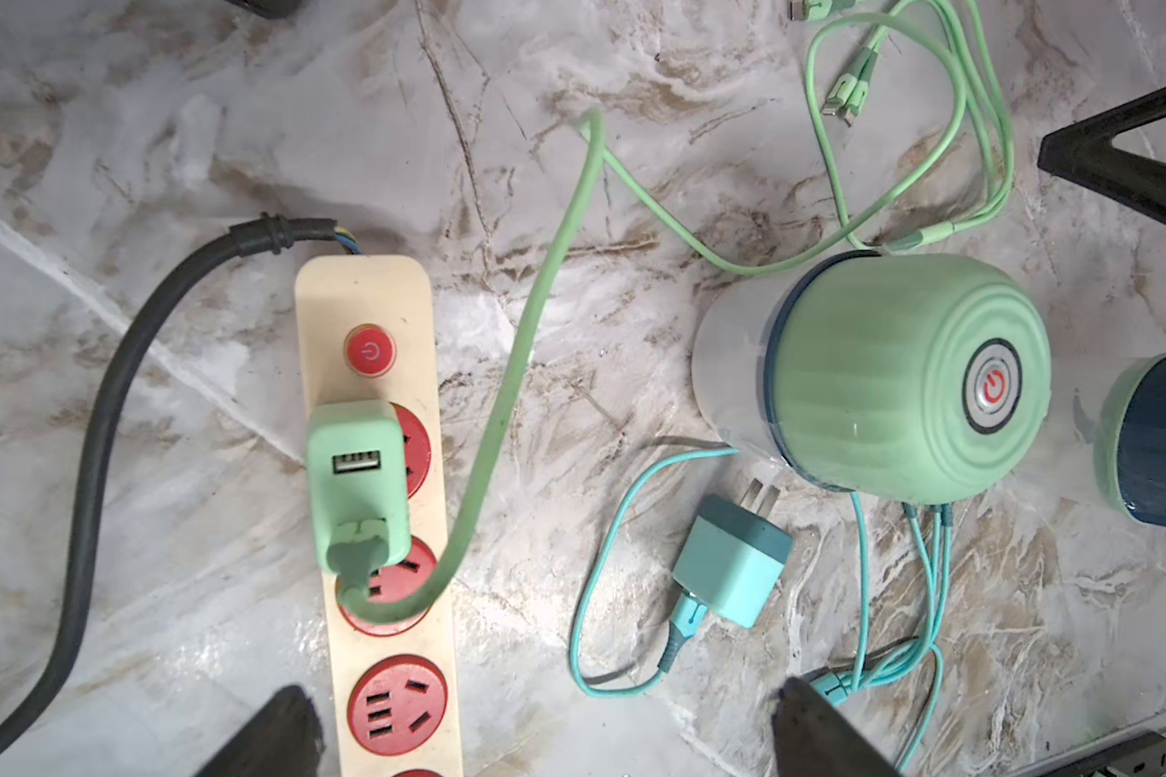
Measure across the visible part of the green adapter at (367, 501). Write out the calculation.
Actual span ≈ 2.6 cm
Edge pixels: (311, 507), (408, 498)
Apparent span = √((408 - 311)² + (507 - 498)²) = 97 px
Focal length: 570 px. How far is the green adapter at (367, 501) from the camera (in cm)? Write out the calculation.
Distance from the camera = focal length · actual span / apparent span = 570 · 2.6 / 97 = 15.3 cm
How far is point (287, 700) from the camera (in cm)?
8.9
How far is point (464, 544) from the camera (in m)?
0.199
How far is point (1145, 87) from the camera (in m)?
0.393
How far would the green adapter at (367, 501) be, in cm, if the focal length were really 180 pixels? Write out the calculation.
Distance from the camera = focal length · actual span / apparent span = 180 · 2.6 / 97 = 4.8 cm
